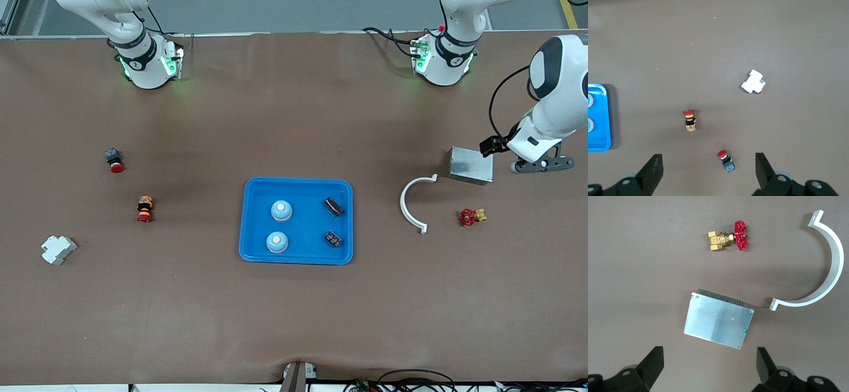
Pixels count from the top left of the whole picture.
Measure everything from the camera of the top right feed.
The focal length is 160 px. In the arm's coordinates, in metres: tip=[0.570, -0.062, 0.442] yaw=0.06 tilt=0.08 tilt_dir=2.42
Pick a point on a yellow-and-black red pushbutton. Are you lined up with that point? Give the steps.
Yellow-and-black red pushbutton: at (689, 119)
Spot straight below the gripper: (721, 107)
Offset right in the picture ≈ -0.121 m
Offset up in the picture ≈ -0.043 m
Picture right, in the arm's axes = (cos(yaw), sin(yaw)) = (cos(0.06), sin(0.06)) = (0.998, 0.060)
Picture up, in the arm's axes = (-sin(yaw), cos(yaw)) = (-0.060, 0.998)
Move = offset right × picture right + offset up × picture up = -0.121 × (0.998, 0.060) + (-0.043) × (-0.060, 0.998) = (-0.118, -0.050) m
Goal = tip + move = (0.570, -0.062) + (-0.118, -0.050) = (0.452, -0.112) m
Length of the move = √((-0.118)² + (-0.050)²) = 0.128 m
Lined up (within 0.02 m)? 0.128 ≥ 0.02, so no
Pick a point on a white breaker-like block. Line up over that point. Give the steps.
White breaker-like block: at (753, 80)
Spot straight below the gripper: (721, 107)
Offset right in the picture ≈ 0.114 m
Offset up in the picture ≈ 0.095 m
Picture right, in the arm's axes = (cos(yaw), sin(yaw)) = (cos(0.06), sin(0.06)) = (0.998, 0.060)
Picture up, in the arm's axes = (-sin(yaw), cos(yaw)) = (-0.060, 0.998)
Move = offset right × picture right + offset up × picture up = 0.114 × (0.998, 0.060) + 0.095 × (-0.060, 0.998) = (0.108, 0.102) m
Goal = tip + move = (0.570, -0.062) + (0.108, 0.102) = (0.678, 0.040) m
Length of the move = √(0.108² + 0.102²) = 0.149 m
Lined up before the move (within 0.02 m)? 0.149 ≥ 0.02, so no
